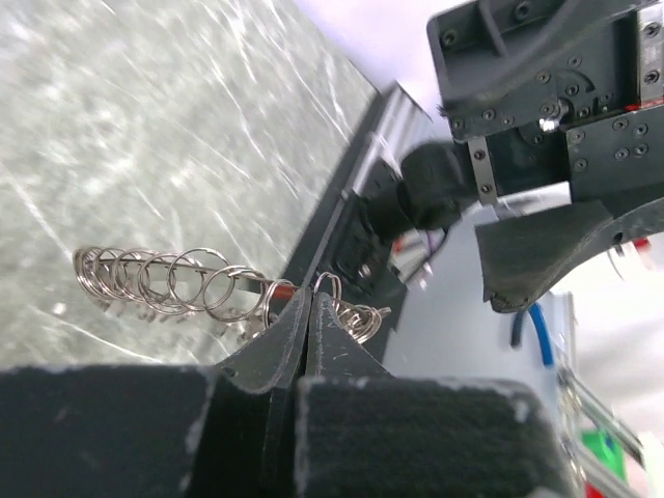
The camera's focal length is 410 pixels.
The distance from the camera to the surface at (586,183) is 202 mm.
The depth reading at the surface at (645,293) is 974 mm.
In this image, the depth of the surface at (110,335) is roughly 293 mm.
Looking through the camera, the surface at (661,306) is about 996 mm away.
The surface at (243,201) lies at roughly 406 mm from the camera.
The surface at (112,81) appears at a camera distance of 359 mm.
